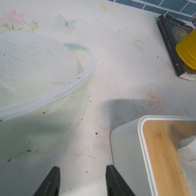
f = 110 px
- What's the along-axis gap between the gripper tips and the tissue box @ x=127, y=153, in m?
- 0.029 m.
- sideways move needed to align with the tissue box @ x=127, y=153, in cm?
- Right: 5.2 cm.
